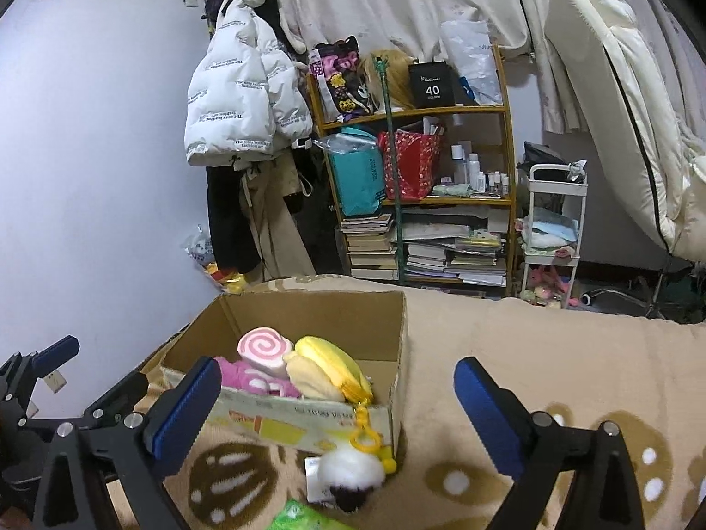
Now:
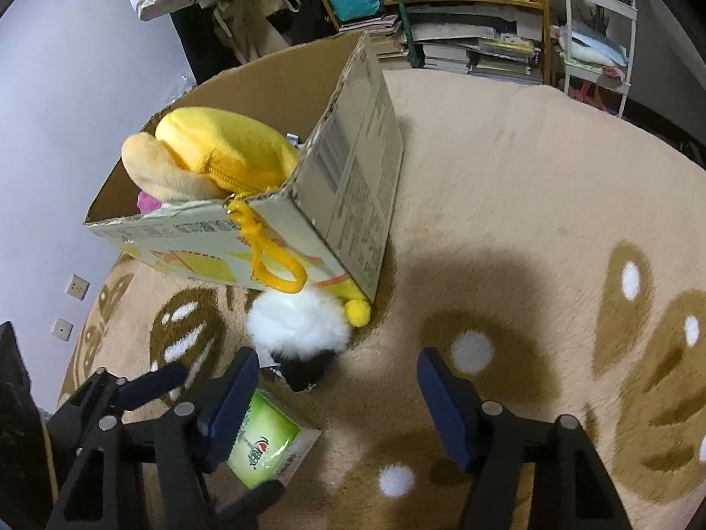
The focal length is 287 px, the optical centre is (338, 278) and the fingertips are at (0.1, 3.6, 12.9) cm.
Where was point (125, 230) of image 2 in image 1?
[230, 395]
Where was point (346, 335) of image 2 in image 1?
[383, 477]
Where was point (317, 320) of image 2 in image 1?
[371, 468]
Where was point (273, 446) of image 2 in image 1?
out of view
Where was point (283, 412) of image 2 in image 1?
[345, 522]
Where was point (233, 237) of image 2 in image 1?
[336, 421]
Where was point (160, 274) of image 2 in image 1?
[209, 426]
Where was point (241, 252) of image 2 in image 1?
[333, 429]
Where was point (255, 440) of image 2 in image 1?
out of view
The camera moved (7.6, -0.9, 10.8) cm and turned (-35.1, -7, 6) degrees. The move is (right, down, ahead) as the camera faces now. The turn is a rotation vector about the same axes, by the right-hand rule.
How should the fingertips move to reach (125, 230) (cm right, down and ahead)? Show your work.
Same point in image 1: (230, 395)
Lens distortion: too large to triangulate
Estimated depth ≈ 14.6 cm
Right of the camera ≈ -13.8 cm
Down from the camera ≈ -3.1 cm
Offset = (right, down, depth) - fingertips = (-13.8, -3.1, 14.6) - (0.1, 3.6, 12.9) = (-13.9, -6.7, 1.7) cm
Would closing now pinch that exact spot? no
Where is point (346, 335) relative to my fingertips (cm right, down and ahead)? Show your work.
Same point in image 1: (383, 477)
Lens distortion: too large to triangulate
Estimated depth ≈ 14.6 cm
Right of the camera = (x - centre x) * depth / focal length = (346 - 338) * 14.6 / 287 = 0.4 cm
Down from the camera = (y - centre y) * depth / focal length = (335 - 278) * 14.6 / 287 = 2.9 cm
Offset = (right, down, depth) - fingertips = (0.4, 2.9, 14.6) - (0.1, 3.6, 12.9) = (0.3, -0.7, 1.7) cm
Would closing now pinch that exact spot? no
